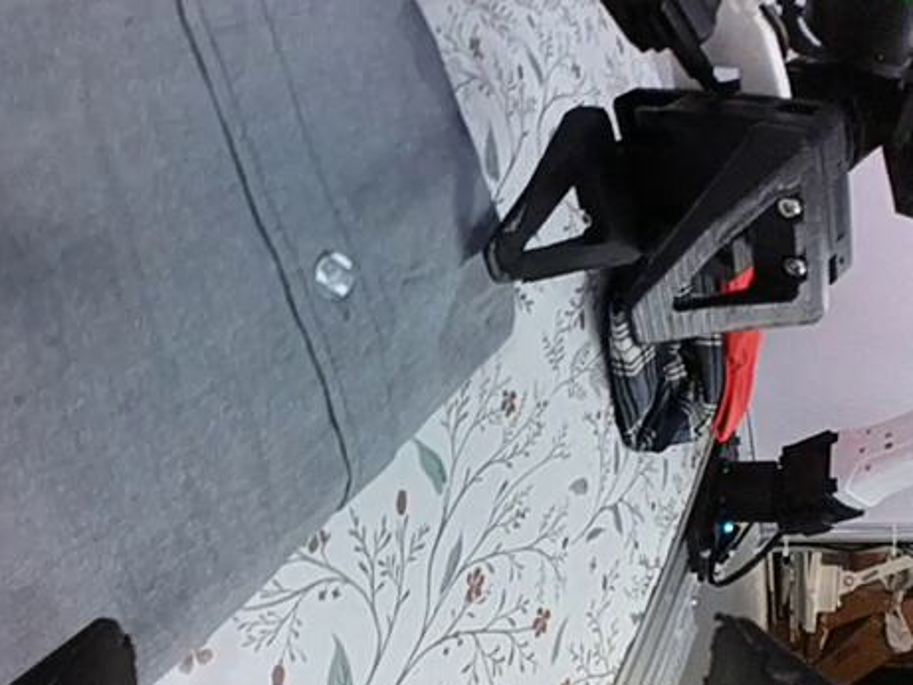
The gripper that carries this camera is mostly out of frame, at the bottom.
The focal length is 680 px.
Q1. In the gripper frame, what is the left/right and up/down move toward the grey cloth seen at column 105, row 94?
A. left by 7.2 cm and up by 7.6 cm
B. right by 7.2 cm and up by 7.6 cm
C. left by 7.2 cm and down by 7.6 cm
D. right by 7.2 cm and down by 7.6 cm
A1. A.

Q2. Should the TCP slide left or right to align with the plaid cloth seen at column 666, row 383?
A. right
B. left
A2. A.

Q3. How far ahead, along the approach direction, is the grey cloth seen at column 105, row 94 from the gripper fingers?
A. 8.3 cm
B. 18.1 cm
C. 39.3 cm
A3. A.

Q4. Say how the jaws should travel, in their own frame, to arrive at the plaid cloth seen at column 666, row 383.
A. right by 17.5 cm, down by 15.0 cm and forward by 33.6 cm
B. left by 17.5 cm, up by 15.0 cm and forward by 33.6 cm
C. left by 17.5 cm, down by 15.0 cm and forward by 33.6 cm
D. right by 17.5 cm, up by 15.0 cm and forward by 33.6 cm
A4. A.

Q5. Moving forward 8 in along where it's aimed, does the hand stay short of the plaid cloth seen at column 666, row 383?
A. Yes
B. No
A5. A.

